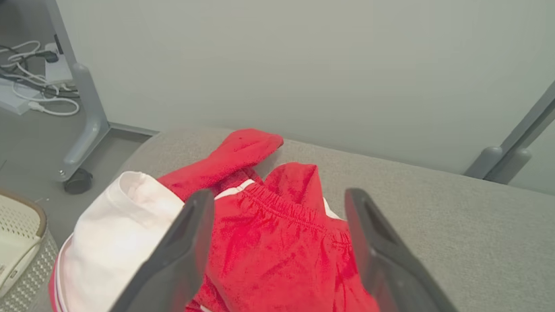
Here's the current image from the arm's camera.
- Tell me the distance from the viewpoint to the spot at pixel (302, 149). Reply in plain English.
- The z-distance from the camera to the spot at pixel (302, 149) is 0.474 meters.
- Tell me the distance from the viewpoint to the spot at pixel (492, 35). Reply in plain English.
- The z-distance from the camera to the spot at pixel (492, 35) is 0.556 meters.
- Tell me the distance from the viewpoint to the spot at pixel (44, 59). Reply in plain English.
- The z-distance from the camera to the spot at pixel (44, 59) is 1.148 meters.
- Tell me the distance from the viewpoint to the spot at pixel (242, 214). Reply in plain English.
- The z-distance from the camera to the spot at pixel (242, 214) is 0.245 meters.
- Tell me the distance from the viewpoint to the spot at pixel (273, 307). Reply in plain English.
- The z-distance from the camera to the spot at pixel (273, 307) is 0.208 meters.
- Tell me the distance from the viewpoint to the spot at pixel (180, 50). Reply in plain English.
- The z-distance from the camera to the spot at pixel (180, 50) is 0.682 meters.
